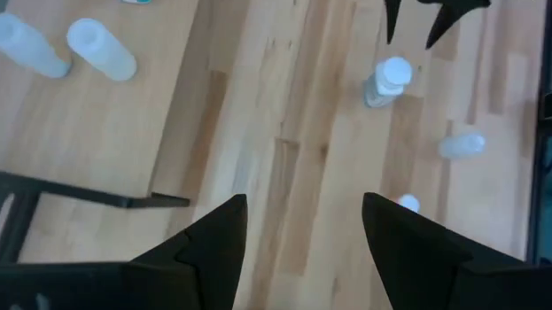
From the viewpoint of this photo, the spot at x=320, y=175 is 17.1 inches away.
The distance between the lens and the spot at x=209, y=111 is 17.6 inches.
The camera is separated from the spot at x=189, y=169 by 17.0 inches.
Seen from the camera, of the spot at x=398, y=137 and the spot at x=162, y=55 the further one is the spot at x=398, y=137.
